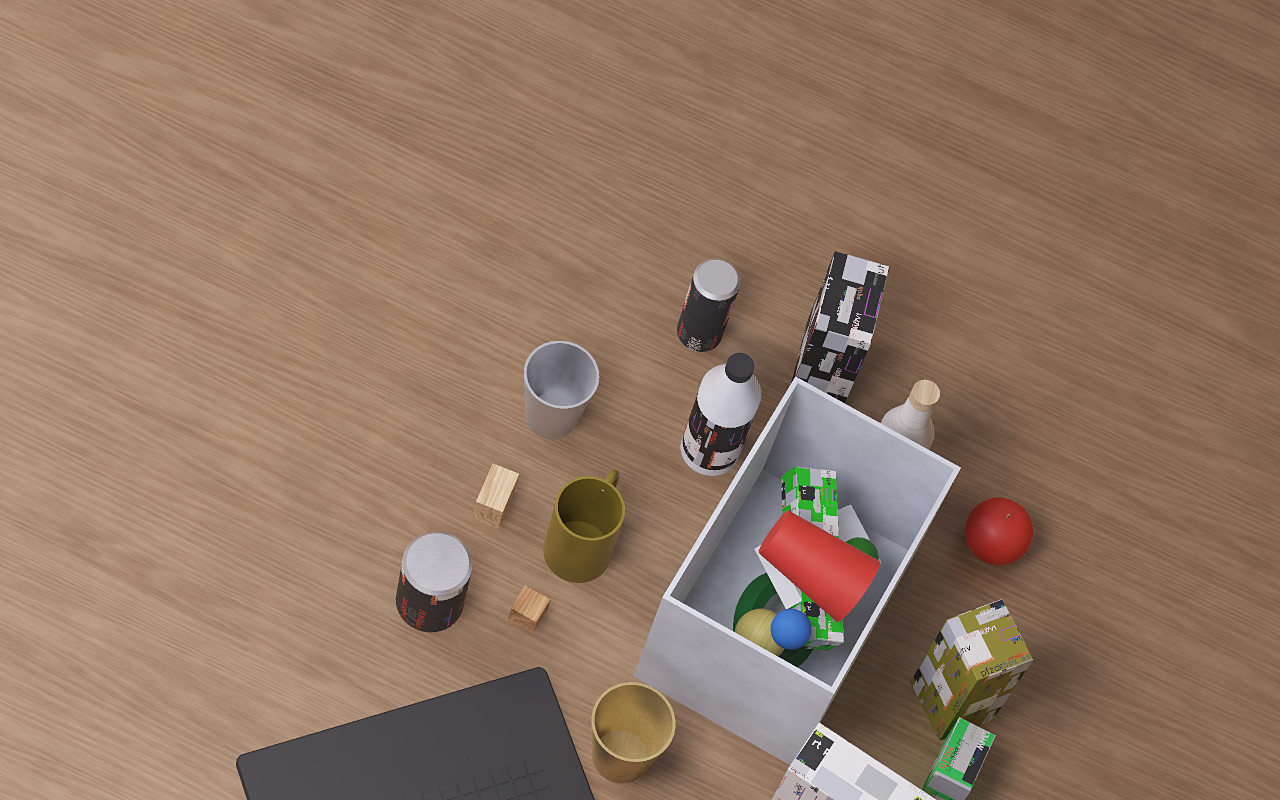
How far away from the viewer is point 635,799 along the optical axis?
337.8cm

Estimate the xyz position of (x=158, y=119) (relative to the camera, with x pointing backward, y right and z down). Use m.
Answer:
(-3.668, -0.556, -0.324)

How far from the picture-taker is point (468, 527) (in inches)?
137.49

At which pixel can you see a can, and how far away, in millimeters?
(708, 305), 3526 millimeters

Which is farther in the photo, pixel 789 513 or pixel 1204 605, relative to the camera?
pixel 1204 605

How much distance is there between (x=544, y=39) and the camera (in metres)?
3.789

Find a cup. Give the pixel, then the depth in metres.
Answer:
(630, 730), 3.404 metres

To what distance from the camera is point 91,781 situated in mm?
3305

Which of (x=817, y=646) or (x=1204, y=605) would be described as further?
(x=1204, y=605)

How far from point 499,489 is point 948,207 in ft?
2.228

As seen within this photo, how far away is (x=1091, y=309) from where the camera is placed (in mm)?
3727

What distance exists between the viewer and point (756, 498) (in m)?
3.553

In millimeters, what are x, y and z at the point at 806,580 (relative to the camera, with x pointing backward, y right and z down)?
(-3295, 173, 187)

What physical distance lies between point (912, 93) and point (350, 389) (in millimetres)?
794

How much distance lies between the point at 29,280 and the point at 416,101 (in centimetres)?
50.4

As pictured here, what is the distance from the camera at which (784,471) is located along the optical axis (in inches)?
139.71

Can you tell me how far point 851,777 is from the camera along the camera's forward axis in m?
3.189

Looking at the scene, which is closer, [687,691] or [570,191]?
[687,691]

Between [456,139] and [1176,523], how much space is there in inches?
37.07
